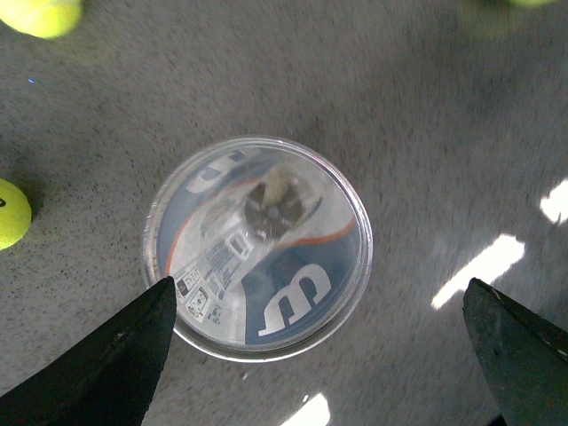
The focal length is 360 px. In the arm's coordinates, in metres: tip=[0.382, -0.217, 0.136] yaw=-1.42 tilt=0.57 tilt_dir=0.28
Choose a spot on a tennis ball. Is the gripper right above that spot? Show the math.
Tennis ball: at (14, 206)
Where the gripper would land: (309, 251)
Error right in the image ≈ -0.248 m
Error up in the image ≈ 0.034 m
Image right, in the arm's axes = (cos(yaw), sin(yaw)) = (cos(-1.42), sin(-1.42)) = (0.150, -0.989)
Image up, in the arm's axes = (-sin(yaw), cos(yaw)) = (0.989, 0.150)
Move = error right × image right + error up × image up = -0.248 × (0.150, -0.989) + 0.034 × (0.989, 0.150) = (-0.004, 0.250) m
Goal = tip + move = (0.382, -0.217) + (-0.004, 0.250) = (0.378, 0.033) m
Distance to move = √((-0.004)² + 0.250²) = 0.250 m
Lined up (within 0.02 m)? 0.250 ≥ 0.02, so no
